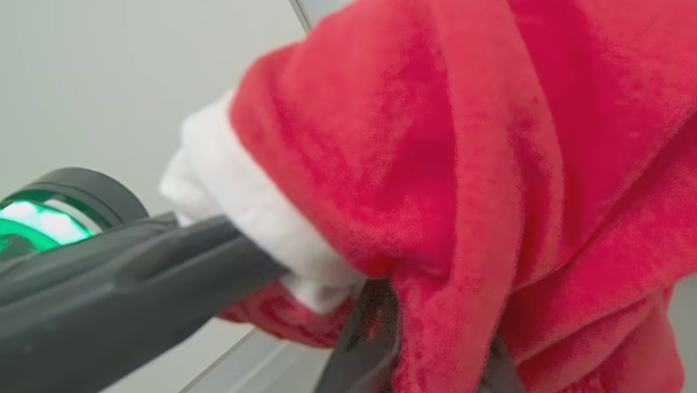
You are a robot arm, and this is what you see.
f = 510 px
Prompt: Point (251, 20) or point (690, 292): which one is nearer the camera?
Response: point (690, 292)

Prompt: Depth estimate for point (215, 18), please.
Response: 76.0 centimetres

Prompt: Find the distance between point (64, 153) and the camera.
Response: 69.5 centimetres

